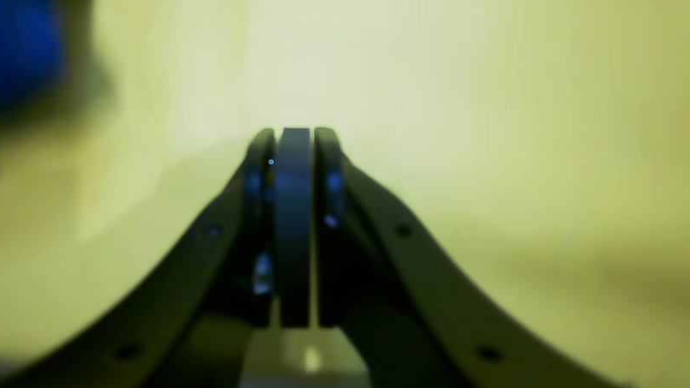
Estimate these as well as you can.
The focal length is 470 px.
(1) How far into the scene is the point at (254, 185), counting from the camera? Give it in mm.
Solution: 97 millimeters or so.
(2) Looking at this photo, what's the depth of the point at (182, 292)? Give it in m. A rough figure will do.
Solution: The point at (182, 292) sits about 0.07 meters away.
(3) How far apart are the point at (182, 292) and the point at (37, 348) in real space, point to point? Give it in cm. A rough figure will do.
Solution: My estimate is 12 centimeters.
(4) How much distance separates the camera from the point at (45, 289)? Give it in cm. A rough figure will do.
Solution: Close to 15 centimeters.
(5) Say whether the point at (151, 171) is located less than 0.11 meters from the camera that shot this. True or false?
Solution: False
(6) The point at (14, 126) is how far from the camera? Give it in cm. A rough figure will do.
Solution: 14 centimeters or so.
